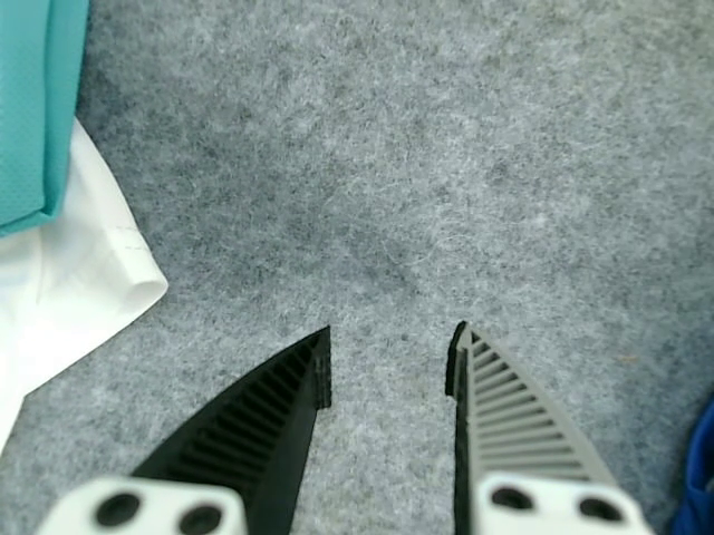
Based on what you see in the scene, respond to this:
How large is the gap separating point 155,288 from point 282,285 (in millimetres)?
32

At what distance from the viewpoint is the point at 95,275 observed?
124 millimetres

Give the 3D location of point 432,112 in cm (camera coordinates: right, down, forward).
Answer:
(2.1, -3.9, 13.0)

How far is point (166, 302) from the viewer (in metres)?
0.135

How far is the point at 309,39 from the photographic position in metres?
0.127

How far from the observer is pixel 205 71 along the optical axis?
12.7cm

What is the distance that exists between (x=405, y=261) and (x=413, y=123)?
36 millimetres

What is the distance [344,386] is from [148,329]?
0.054 m

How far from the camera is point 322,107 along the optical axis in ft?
0.424

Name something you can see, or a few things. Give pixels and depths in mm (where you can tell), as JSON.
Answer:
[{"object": "teal shirt", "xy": [34, 100]}, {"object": "white shirt", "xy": [67, 279], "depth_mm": 127}]

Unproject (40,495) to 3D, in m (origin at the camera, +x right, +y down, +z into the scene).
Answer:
(-0.085, 0.064, 0.140)

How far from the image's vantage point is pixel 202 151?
0.129 metres

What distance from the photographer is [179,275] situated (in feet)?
0.439

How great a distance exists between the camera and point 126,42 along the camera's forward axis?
0.125m

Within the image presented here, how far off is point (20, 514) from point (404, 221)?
0.132 meters
